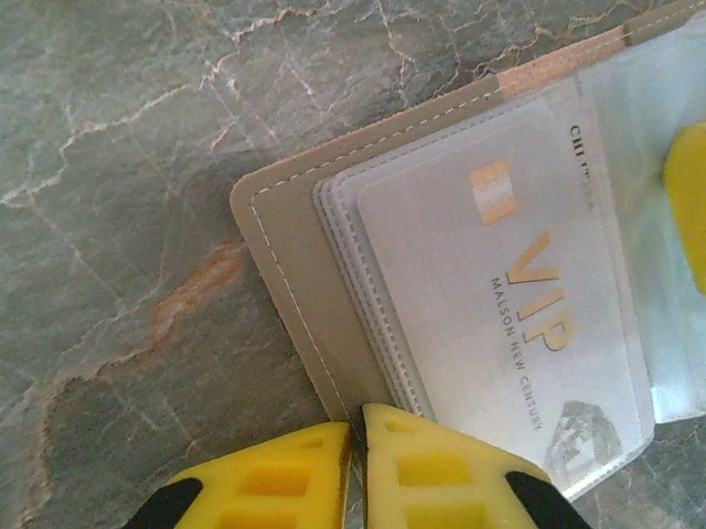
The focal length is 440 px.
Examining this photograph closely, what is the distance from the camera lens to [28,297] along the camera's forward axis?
7.2 cm

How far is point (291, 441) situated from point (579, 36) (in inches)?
4.30

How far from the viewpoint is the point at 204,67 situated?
0.076 m

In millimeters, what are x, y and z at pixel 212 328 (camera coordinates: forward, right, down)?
(82, -26, 12)

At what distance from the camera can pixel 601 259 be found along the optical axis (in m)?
0.096

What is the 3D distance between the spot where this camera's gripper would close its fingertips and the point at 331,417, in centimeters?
0.8

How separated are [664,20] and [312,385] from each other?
4.78 inches

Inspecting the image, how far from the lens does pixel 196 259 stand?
0.080 metres

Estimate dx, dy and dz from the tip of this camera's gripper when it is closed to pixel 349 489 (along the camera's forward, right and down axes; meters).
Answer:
(0.002, -0.001, 0.015)

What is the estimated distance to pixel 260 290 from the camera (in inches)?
3.33

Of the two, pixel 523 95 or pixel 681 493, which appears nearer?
pixel 523 95

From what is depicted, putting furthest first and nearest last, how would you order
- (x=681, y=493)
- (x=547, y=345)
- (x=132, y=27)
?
(x=681, y=493), (x=547, y=345), (x=132, y=27)

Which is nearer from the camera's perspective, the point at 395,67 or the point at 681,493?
the point at 395,67

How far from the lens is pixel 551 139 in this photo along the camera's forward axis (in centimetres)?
8.6

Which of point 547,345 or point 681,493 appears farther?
point 681,493

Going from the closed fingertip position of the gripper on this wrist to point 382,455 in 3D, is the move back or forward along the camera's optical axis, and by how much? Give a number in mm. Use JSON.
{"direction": "back", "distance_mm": 24}

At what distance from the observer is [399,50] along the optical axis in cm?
8.7

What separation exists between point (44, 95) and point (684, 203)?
4.93 inches

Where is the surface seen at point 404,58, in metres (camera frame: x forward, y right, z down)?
(0.088, 0.011, -0.042)

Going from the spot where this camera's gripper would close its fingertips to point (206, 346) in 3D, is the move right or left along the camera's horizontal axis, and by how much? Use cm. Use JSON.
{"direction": "left", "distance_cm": 2.8}

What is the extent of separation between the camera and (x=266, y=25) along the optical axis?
0.079 m

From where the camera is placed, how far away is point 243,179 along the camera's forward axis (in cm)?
8.0

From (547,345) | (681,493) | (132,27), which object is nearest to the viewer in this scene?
(132,27)

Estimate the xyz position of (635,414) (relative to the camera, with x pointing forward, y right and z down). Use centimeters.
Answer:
(10.9, 7.3, 3.8)

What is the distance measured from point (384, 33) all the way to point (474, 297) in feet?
0.182

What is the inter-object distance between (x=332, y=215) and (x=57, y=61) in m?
0.051

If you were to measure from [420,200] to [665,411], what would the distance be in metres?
0.094
